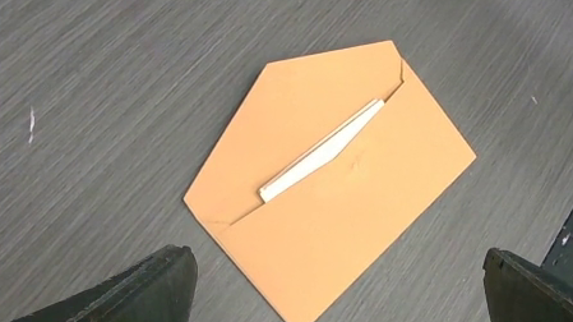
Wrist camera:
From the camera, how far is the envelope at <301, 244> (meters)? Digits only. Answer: 0.37
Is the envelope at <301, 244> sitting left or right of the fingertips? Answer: left
